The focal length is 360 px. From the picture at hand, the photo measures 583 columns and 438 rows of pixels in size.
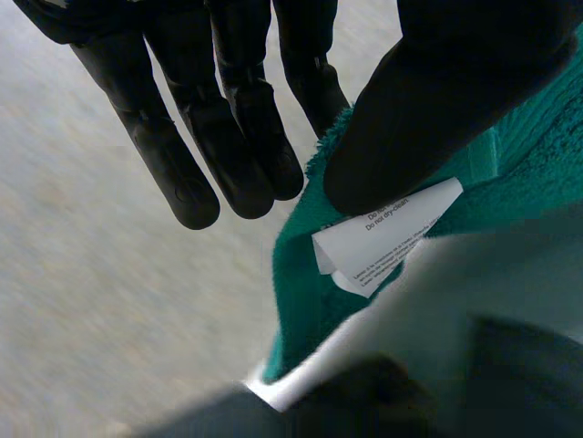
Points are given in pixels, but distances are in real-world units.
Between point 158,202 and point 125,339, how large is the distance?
0.212m

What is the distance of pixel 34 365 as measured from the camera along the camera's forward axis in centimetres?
49.2

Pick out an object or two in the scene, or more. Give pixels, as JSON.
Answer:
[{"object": "white care label", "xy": [383, 234]}]

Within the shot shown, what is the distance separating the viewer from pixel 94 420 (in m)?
0.504

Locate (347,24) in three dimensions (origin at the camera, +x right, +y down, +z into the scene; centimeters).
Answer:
(10.8, -38.8, 69.7)

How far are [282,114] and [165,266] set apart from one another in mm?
328

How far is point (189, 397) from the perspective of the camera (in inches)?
21.33

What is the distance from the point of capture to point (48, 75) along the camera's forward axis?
538 millimetres

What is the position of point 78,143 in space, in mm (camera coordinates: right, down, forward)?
(-324, -119, 539)

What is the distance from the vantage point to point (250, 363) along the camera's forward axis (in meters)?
0.572

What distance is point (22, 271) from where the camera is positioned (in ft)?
1.640

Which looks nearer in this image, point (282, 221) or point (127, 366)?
point (127, 366)

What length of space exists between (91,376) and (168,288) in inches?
6.24

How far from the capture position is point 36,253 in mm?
507

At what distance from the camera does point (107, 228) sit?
1.761 feet

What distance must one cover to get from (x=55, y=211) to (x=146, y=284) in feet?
0.553
